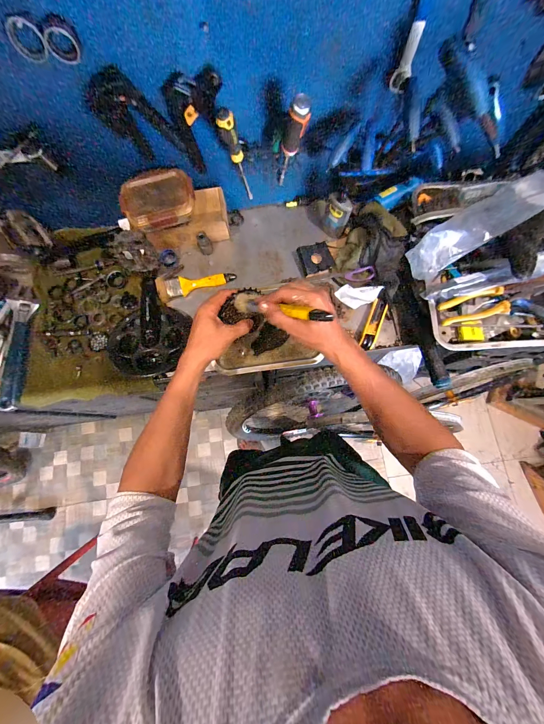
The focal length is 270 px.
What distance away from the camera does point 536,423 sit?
1.375 metres

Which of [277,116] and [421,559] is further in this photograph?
[277,116]

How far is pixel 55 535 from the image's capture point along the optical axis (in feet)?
4.104

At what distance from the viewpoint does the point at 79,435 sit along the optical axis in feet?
4.443

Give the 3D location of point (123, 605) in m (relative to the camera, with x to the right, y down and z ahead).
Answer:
(-0.129, 0.212, 0.236)

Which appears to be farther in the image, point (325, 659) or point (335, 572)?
point (335, 572)

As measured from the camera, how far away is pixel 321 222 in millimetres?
695

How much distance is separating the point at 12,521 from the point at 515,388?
8.118ft

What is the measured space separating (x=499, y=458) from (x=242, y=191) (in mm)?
1652

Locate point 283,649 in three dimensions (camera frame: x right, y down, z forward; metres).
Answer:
(0.007, 0.182, 0.172)

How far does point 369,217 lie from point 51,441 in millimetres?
1717

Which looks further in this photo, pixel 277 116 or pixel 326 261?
pixel 326 261

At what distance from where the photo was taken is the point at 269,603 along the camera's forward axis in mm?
203

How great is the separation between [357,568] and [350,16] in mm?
733

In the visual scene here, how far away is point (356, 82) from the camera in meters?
0.484

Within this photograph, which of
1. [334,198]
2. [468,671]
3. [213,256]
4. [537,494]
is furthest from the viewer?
[537,494]

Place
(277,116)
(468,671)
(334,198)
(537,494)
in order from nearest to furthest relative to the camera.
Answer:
1. (468,671)
2. (277,116)
3. (334,198)
4. (537,494)

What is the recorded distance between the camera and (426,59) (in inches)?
17.30

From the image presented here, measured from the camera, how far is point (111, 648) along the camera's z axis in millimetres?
194

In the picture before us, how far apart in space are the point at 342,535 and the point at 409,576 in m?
0.064

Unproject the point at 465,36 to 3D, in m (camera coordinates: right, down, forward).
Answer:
(0.294, -0.496, 0.414)

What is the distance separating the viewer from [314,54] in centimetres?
46.2

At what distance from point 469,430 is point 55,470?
2.139m
